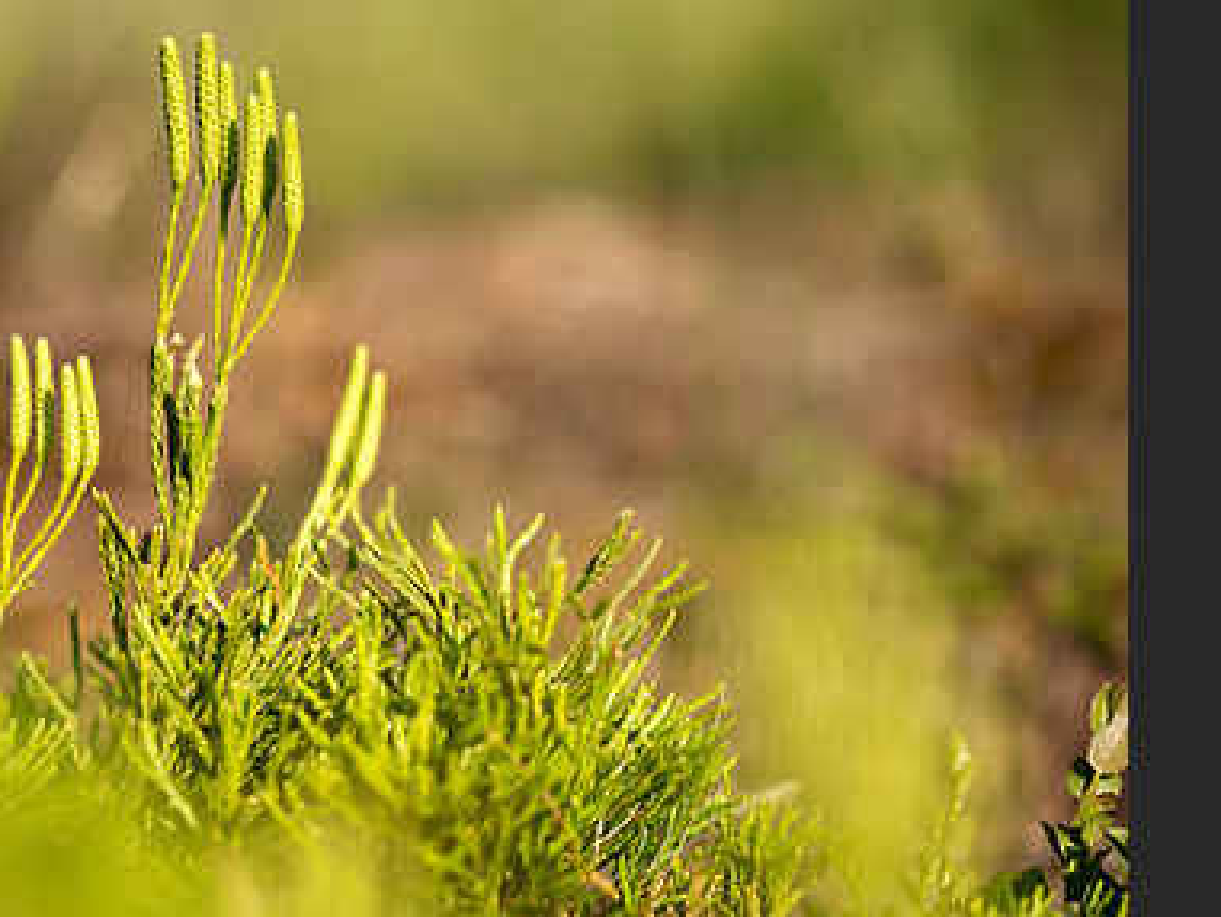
> How much length does the yellow-green spore cone near <174, 113> have in inches? Just the number.
0.9
> What size is the slender stem near <245, 286> along its longest edge in inches? Just the number.
1.0
> Who's farther from the camera here, the yellow-green spore cone near <174, 113> or the slender stem near <245, 286>?
slender stem
